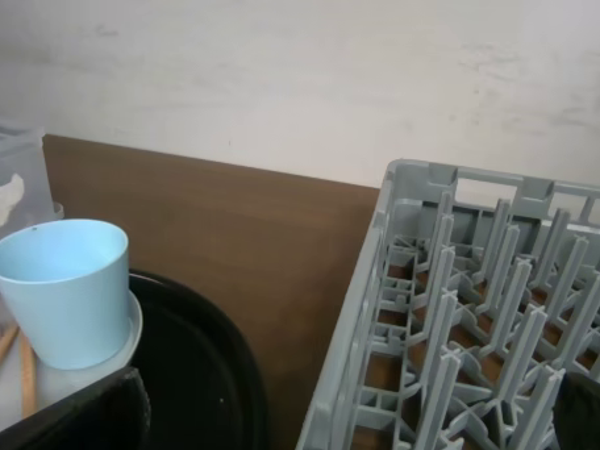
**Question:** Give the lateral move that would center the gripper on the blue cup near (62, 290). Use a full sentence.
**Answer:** I need to move sideways to line up with the blue cup near (62, 290), and the move is 16.5 cm to the left.

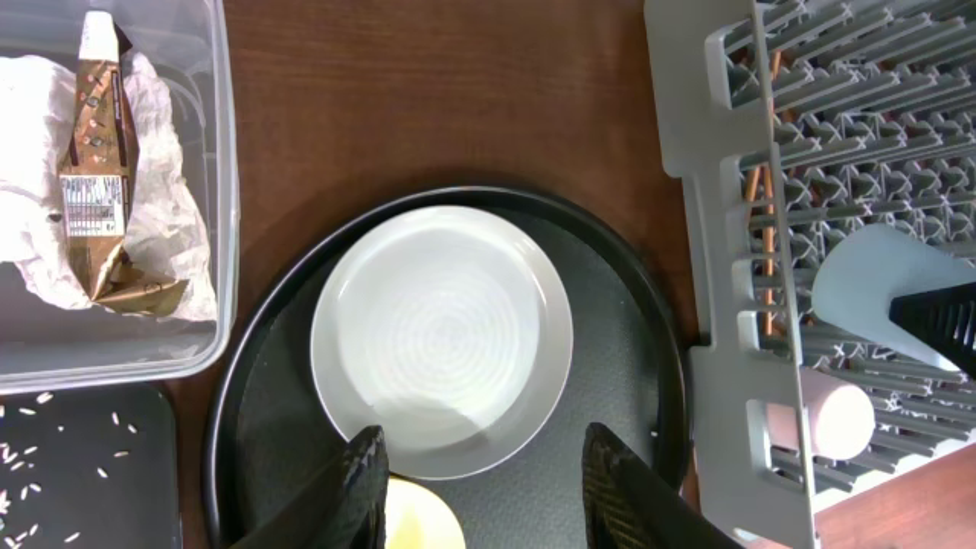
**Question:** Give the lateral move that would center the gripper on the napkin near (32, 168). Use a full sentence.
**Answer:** I need to move sideways to line up with the napkin near (32, 168), and the move is 22.6 cm to the left.

